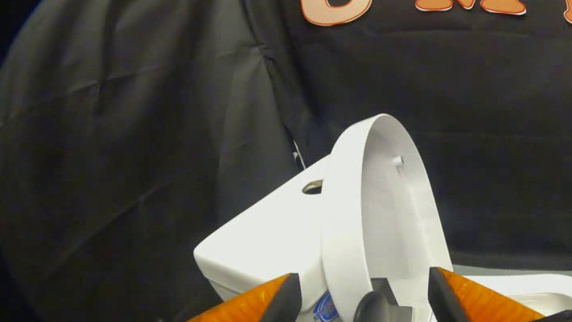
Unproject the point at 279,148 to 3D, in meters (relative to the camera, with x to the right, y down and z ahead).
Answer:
(-0.030, -0.062, 1.160)

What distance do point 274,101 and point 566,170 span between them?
49.18 inches

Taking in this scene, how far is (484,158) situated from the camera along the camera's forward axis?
0.755m

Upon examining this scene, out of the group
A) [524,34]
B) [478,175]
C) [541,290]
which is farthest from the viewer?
[478,175]

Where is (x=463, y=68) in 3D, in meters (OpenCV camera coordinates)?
(0.569, -0.376, 0.690)

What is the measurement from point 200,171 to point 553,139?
1305 mm

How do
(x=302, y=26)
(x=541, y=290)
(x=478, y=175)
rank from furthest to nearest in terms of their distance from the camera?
(x=302, y=26) > (x=478, y=175) > (x=541, y=290)

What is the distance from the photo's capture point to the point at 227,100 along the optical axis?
3.369ft

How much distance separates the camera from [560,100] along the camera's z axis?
1.621 ft

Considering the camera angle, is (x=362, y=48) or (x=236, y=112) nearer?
(x=362, y=48)

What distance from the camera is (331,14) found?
2.973 feet

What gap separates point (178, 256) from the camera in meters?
0.894

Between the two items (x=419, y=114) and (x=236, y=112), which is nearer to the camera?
(x=419, y=114)

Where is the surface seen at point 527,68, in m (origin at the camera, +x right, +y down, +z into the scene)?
(0.751, -0.383, 0.541)

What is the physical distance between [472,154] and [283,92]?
83.5 cm

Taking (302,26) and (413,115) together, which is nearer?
(413,115)

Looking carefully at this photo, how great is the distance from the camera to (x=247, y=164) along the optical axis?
1.083 meters

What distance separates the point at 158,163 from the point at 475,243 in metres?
1.361

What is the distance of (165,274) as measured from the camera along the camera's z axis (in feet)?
2.772

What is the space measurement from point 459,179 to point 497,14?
742 mm

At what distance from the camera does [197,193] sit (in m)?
0.966

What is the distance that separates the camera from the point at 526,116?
1.971 feet

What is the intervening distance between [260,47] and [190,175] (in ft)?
2.274
